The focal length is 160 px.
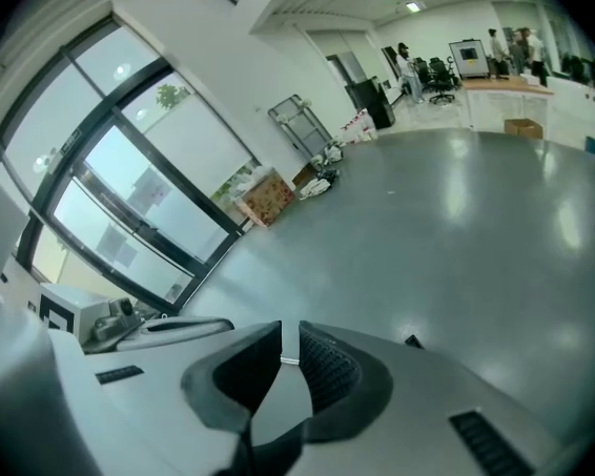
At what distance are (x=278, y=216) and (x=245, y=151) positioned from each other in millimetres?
1081

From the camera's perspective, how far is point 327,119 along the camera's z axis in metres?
2.367

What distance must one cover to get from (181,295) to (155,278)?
435mm

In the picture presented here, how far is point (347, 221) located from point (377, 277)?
565 millimetres

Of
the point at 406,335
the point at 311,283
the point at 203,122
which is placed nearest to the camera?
the point at 406,335

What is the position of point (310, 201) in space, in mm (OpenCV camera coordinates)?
(153, -425, 1809)

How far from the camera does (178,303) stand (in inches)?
71.82

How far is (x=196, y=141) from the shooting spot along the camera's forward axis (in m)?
1.636

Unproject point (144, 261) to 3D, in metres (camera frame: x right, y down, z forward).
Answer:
(-1.938, 0.278, 1.513)

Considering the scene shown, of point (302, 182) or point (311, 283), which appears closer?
point (311, 283)

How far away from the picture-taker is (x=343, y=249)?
1077 mm

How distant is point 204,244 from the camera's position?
196.9 centimetres

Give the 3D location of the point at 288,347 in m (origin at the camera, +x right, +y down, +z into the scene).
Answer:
(-0.047, 0.630, 0.801)

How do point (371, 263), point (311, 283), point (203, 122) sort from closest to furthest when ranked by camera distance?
point (371, 263) → point (311, 283) → point (203, 122)

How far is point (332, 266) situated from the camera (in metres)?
1.033

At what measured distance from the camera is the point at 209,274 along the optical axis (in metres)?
2.027

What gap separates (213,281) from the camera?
1833 mm

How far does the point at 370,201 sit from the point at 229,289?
5.189 ft

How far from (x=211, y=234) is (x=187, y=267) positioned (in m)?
0.562

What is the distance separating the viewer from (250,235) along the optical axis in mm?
2084

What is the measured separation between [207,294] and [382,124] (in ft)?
14.478

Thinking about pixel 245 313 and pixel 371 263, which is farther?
pixel 245 313

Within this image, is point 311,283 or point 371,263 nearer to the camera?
point 371,263
